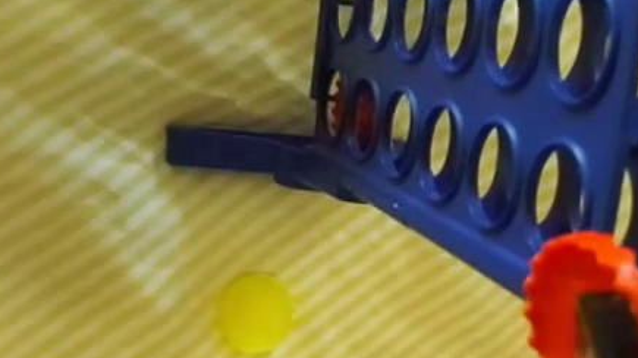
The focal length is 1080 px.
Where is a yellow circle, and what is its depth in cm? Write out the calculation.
Pixel: (257, 301)
Edge pixels: (255, 273), (255, 354)
Span in pixels = 354 - 273 = 81 px
Physical span ≈ 3.3 cm
Depth = focal length * physical span / span in pixels = 1080 * 3.3 / 81 = 44.0 cm
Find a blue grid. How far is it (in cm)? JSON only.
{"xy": [465, 91], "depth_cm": 27.5}
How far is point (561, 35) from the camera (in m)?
0.24
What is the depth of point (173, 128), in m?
0.41
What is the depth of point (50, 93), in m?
0.39
